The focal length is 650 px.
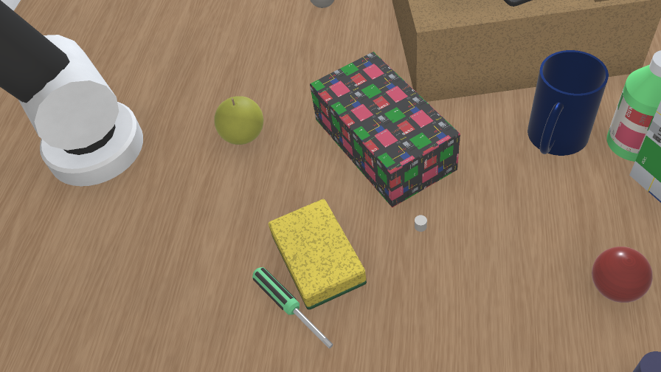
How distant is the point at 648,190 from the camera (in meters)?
0.75

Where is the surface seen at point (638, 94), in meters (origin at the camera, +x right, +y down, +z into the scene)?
(0.338, -0.101, 0.717)

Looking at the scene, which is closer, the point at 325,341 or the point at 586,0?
the point at 325,341

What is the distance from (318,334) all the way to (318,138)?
28.2cm

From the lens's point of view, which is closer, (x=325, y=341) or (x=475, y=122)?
(x=325, y=341)

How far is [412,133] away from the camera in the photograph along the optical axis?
0.76 metres

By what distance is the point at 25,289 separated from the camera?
2.497 ft

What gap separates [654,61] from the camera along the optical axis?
69.5 centimetres

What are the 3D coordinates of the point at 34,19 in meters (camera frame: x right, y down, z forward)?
(-0.491, -0.276, 1.081)

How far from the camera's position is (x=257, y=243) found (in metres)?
0.77

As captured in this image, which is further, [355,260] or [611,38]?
[611,38]

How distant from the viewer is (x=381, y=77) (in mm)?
816

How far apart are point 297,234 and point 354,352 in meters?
0.15

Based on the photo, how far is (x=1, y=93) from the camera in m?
0.98

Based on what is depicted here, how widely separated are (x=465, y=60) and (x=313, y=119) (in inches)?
8.36

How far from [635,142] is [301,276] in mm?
417

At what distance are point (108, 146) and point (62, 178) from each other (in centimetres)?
7.4

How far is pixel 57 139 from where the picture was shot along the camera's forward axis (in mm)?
772

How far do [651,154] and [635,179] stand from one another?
52mm

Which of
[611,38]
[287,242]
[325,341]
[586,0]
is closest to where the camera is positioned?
[325,341]

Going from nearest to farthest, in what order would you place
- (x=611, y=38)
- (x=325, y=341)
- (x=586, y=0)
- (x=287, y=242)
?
(x=325, y=341), (x=287, y=242), (x=611, y=38), (x=586, y=0)

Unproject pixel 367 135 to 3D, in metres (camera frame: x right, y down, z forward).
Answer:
(0.043, -0.059, 0.761)

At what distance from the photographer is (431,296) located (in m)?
0.70
